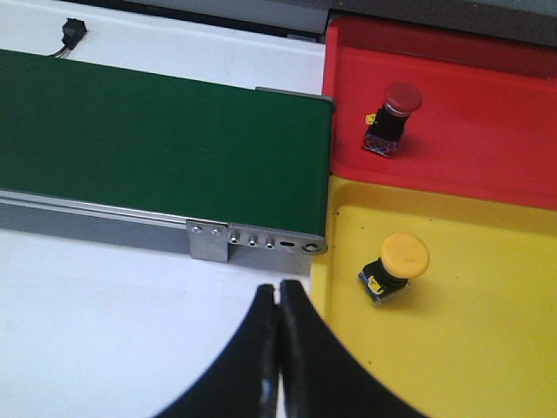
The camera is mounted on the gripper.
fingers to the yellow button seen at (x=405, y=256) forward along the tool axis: 19cm
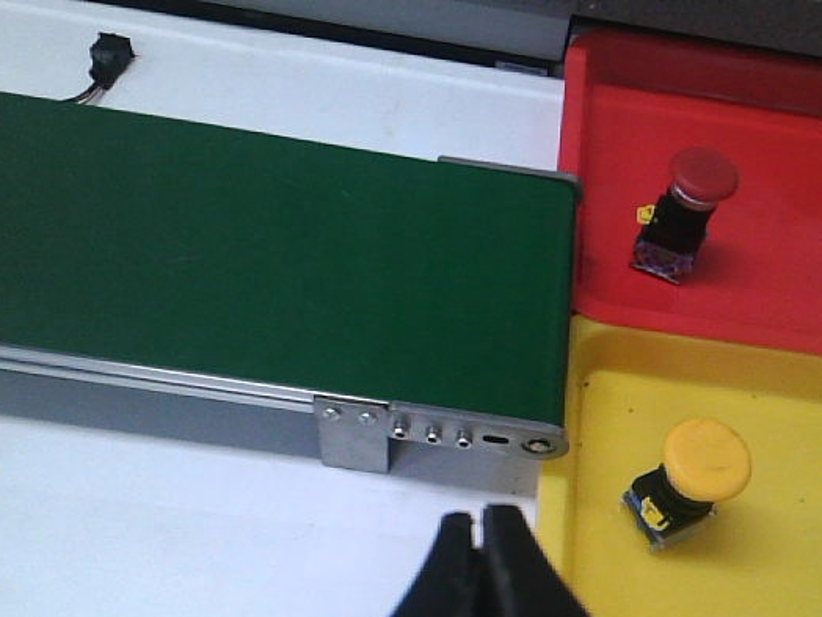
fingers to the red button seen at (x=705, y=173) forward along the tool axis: 32cm
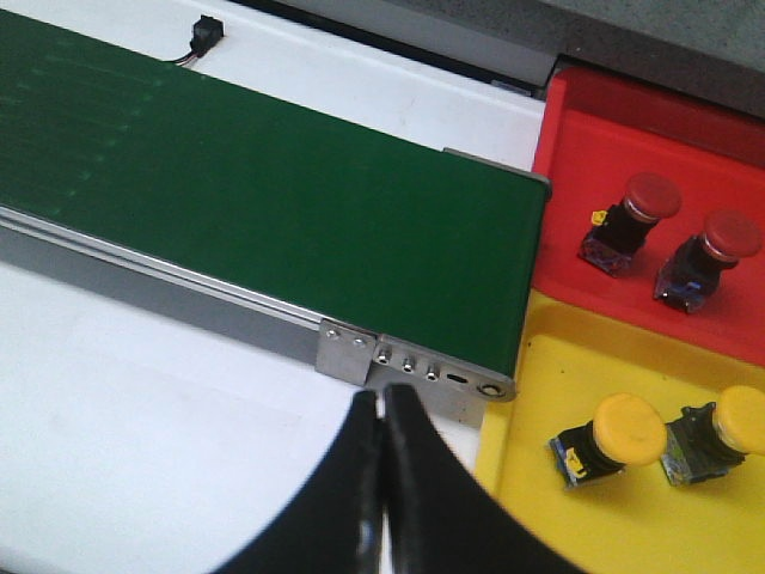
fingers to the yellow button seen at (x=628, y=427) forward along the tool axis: 16cm
